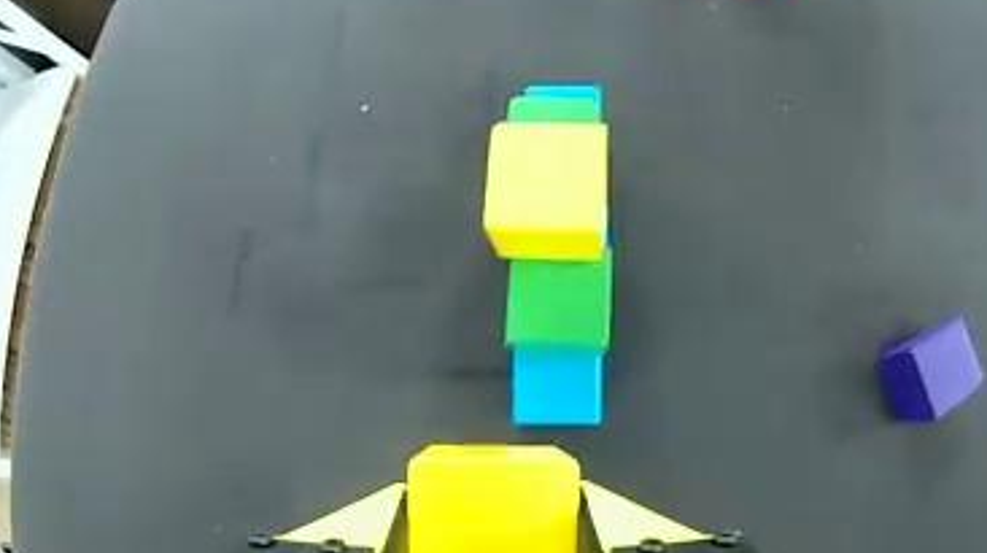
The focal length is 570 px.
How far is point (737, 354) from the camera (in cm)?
20.9
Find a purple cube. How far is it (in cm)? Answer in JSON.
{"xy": [934, 370], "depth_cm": 16.5}
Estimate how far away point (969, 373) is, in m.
0.161
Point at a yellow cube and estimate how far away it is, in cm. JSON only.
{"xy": [492, 505], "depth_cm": 9.8}
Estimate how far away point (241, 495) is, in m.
0.230
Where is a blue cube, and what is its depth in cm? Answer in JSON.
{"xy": [556, 384], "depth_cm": 18.9}
